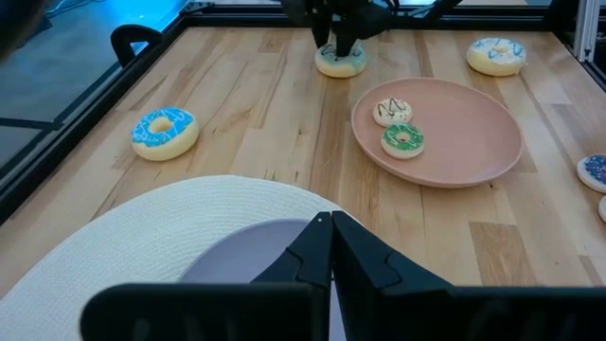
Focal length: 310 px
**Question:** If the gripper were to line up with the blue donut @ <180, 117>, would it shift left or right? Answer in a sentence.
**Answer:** To reach the blue donut @ <180, 117>, the hand has to go left.

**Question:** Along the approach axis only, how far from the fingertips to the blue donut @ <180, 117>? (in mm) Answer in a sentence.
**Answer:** The forward offset of the blue donut @ <180, 117> from the gripper's fingertips along the gripper's axis is 296 mm.

